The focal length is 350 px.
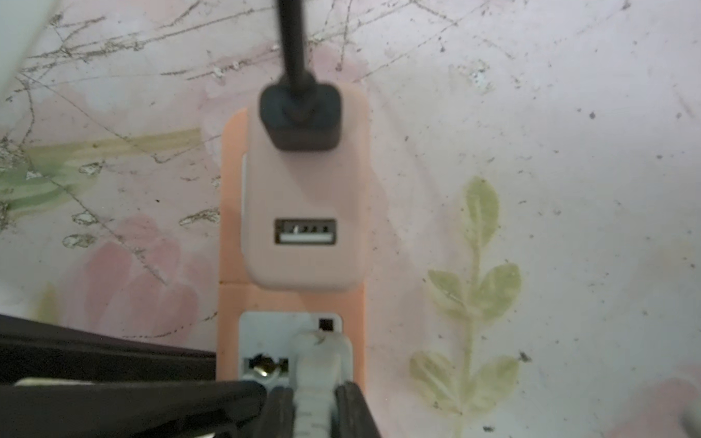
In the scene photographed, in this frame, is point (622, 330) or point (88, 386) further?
point (622, 330)

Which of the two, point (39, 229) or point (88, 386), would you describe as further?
point (39, 229)

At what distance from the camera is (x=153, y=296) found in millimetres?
141

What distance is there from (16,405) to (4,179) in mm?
138

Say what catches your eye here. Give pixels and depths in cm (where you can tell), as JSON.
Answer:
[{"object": "pink adapter", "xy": [303, 192], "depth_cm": 6.8}, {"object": "peach power strip", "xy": [291, 300]}, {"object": "grey plug", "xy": [316, 358], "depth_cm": 10.3}]

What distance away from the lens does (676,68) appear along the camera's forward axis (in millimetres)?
152

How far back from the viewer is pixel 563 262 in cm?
14.8

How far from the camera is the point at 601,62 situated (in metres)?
0.151

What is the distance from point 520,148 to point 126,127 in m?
0.169

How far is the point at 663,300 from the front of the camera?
148 millimetres

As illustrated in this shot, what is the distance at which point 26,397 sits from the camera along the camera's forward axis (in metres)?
0.059

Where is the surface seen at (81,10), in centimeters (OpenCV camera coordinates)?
(-12.5, -9.1, 14.4)

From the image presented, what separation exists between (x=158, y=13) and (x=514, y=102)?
0.159 m

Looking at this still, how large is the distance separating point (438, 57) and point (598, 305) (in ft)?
0.363

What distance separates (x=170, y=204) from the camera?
14.3cm

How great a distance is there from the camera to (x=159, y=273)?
142mm

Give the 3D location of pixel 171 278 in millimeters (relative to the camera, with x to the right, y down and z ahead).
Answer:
(-77, 24, 142)
